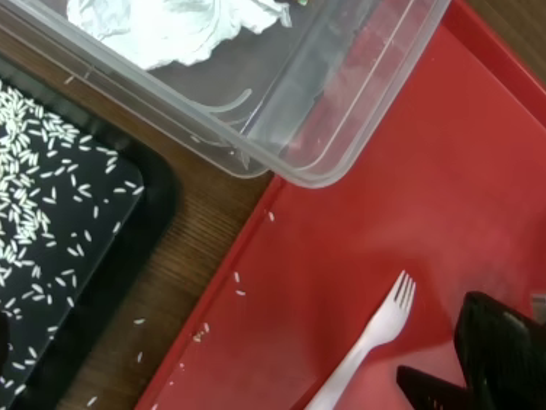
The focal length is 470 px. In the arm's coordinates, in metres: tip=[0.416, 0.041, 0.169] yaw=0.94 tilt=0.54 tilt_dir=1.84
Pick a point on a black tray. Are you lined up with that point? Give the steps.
Black tray: at (129, 226)
Spot straight below the gripper: (118, 196)
Gap right in the image ~ 0.007 m
Gap up in the image ~ -0.017 m
Image right, in the arm's axes = (cos(yaw), sin(yaw)) = (cos(0.94), sin(0.94)) = (0.590, 0.808)
Image up, in the arm's axes = (-sin(yaw), cos(yaw)) = (-0.808, 0.590)
Move = gap right * image right + gap up * image up = 0.007 * (0.590, 0.808) + (-0.017) * (-0.808, 0.590) = (0.018, -0.004) m
New position = tip + move = (0.416, 0.041) + (0.018, -0.004) = (0.434, 0.037) m
Distance to move = sqrt(0.018**2 + (-0.004)**2) = 0.018 m
Lined up (within 0.02 m)? 0.018 < 0.02, so yes
